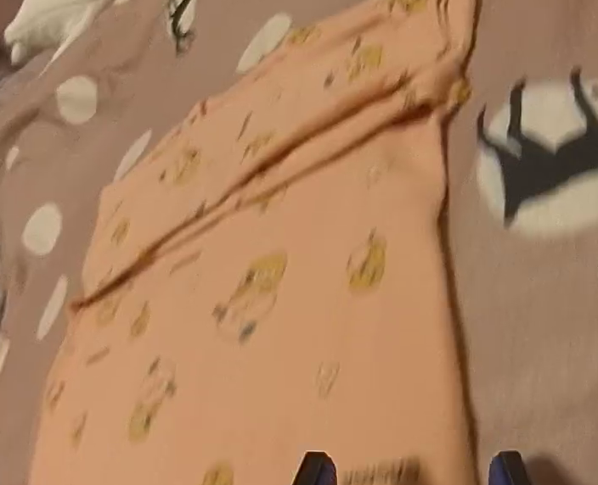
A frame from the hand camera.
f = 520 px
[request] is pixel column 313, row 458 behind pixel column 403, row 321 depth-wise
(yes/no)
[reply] No
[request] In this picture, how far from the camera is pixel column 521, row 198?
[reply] 7 inches
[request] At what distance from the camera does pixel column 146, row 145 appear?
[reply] 22 inches
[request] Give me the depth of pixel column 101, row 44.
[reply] 26 inches
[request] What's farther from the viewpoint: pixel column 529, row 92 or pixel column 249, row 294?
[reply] Pixel column 249, row 294
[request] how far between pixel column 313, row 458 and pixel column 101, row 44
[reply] 27 inches
